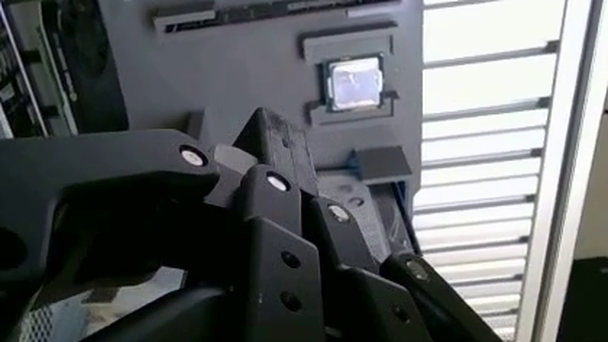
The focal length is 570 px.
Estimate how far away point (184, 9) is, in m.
0.333
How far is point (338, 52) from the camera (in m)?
0.349
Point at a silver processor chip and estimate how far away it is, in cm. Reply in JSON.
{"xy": [353, 80], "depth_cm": 35.7}
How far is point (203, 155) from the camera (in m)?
0.116
